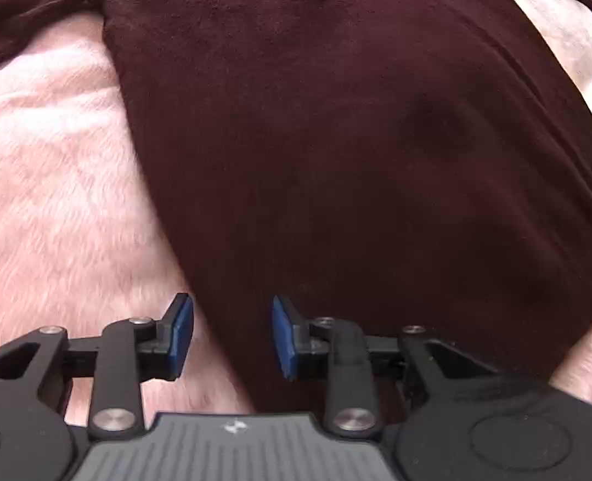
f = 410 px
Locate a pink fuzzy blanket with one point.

0,212

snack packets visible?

No.

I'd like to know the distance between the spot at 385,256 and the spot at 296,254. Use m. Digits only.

0.042

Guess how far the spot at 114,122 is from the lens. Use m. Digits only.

0.195

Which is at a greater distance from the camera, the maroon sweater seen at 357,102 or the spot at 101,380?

maroon sweater seen at 357,102

